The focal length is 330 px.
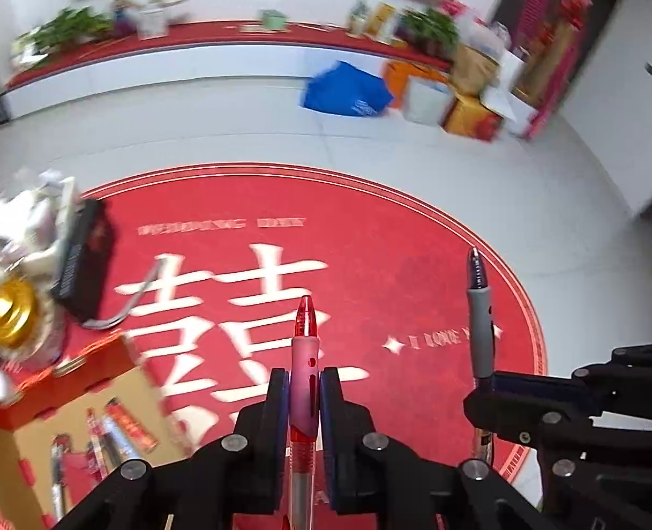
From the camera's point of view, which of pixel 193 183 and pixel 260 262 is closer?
pixel 260 262

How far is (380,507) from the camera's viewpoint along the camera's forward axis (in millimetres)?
60

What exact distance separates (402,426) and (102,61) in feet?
5.843

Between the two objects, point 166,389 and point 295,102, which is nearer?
point 166,389

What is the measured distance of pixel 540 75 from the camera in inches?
57.06

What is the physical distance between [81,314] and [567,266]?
5.895 ft

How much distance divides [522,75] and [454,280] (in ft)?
6.395

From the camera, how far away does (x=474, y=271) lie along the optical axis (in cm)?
12.4

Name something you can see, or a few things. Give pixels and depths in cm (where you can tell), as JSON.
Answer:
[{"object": "gold lid", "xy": [10, 314]}, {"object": "black case", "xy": [80, 263], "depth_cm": 30.5}, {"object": "red pen", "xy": [301, 413], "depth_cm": 10.5}]

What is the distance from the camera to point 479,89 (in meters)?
1.471

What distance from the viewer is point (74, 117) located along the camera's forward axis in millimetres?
1164

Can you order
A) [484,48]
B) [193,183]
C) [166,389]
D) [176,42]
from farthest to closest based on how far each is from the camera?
[484,48], [176,42], [193,183], [166,389]

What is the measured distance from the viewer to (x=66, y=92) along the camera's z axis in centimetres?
111.1

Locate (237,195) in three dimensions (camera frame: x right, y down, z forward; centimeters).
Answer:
(-13.9, -11.2, 50.7)

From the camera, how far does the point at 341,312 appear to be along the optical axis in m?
0.434

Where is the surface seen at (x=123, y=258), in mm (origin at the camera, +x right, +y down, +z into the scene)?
(-286, -15, 406)

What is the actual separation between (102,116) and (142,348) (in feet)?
4.736

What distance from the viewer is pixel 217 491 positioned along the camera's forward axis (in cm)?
5.6
